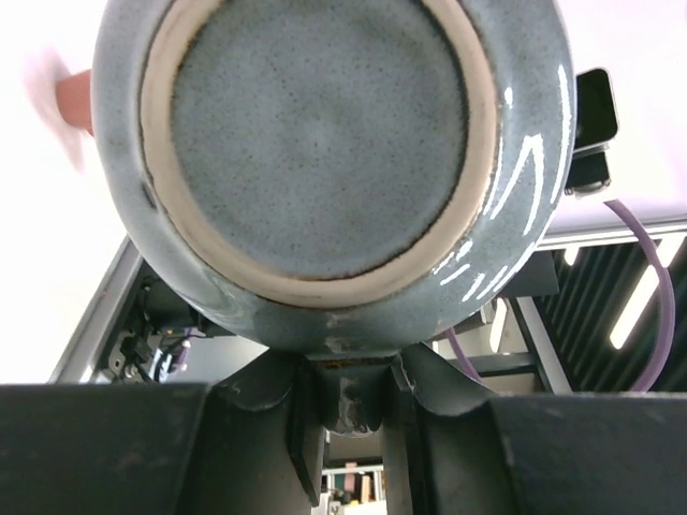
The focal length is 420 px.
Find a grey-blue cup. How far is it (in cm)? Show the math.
Location: (337, 172)
Endpoints: (107, 178), (564, 178)
Size in pixels = 564 − 107 = 457 px
Real size ≈ 8.3 cm
Distance from the camera = focal length × real size ÷ size in pixels = 420 × 8.3 ÷ 457 = 7.6 cm
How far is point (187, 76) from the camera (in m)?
0.068
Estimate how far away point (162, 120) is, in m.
0.069
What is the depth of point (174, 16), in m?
0.065
